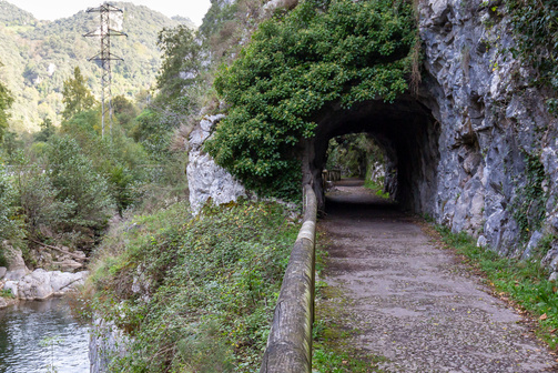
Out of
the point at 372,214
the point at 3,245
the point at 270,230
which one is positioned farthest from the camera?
the point at 3,245

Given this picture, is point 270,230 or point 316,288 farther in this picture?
point 270,230

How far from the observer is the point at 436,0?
1262 centimetres

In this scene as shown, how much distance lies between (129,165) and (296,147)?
28108mm

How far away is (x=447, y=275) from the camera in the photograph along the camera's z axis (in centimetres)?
904

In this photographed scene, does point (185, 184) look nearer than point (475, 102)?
No

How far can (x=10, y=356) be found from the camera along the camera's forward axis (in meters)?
12.8

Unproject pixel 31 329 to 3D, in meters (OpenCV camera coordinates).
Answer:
(-9.07, 5.24, 15.58)

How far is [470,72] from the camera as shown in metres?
11.6

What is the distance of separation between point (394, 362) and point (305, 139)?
10.3m

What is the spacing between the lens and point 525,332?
6.26 meters

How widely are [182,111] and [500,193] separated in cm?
2510

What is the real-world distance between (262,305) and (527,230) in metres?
5.38

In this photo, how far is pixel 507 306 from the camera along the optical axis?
7280 mm

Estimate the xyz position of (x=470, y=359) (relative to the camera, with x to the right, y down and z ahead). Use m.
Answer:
(1.94, 1.84, 5.31)

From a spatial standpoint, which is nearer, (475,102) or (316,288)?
(316,288)

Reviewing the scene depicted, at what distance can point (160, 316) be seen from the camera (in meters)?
8.46

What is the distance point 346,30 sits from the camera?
48.2ft

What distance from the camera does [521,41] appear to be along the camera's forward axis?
9.03 meters

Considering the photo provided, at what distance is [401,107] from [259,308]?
11608 mm

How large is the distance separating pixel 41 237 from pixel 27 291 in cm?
737

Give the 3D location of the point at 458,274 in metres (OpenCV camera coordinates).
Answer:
(3.08, 1.63, 9.14)

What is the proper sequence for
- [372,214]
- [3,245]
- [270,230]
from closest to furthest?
[270,230]
[372,214]
[3,245]
